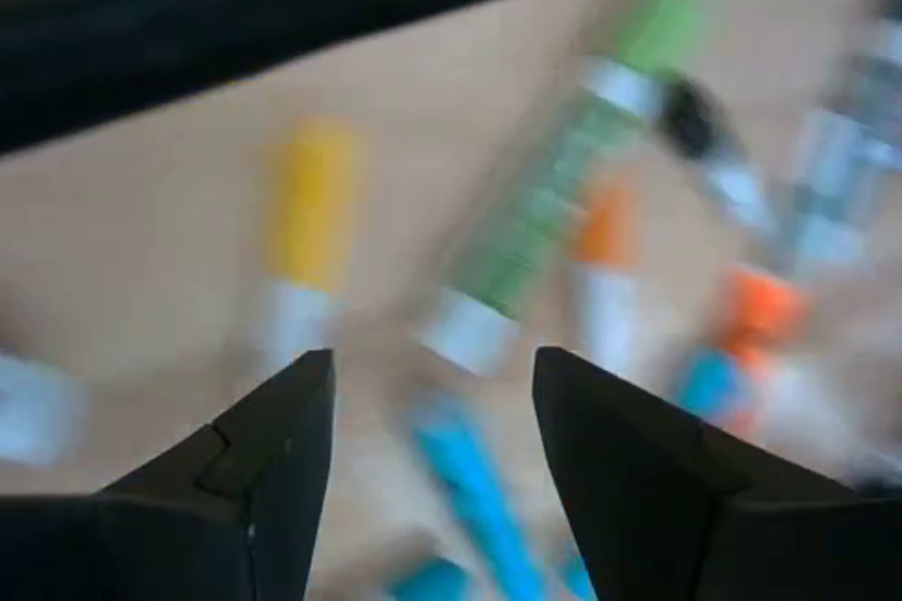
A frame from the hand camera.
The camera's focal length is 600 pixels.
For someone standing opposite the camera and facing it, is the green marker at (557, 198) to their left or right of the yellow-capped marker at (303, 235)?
Left.
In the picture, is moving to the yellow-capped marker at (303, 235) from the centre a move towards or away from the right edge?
Away from.
